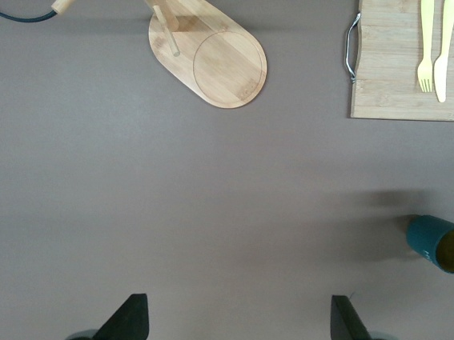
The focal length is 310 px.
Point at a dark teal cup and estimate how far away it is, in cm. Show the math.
Location: (433, 236)
Edges: (435, 265), (449, 221)
Apparent size = sqrt((449 - 435)**2 + (265 - 221)**2) = 46 px
Actual size ~ 8.0 cm
Depth = focal length * actual size / apparent size = 310 * 8.0 / 46 = 53.9 cm
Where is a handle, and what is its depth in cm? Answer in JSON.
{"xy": [358, 16], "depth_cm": 53.1}
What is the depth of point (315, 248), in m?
0.62
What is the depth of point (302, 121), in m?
0.57
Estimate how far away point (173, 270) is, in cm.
62.1
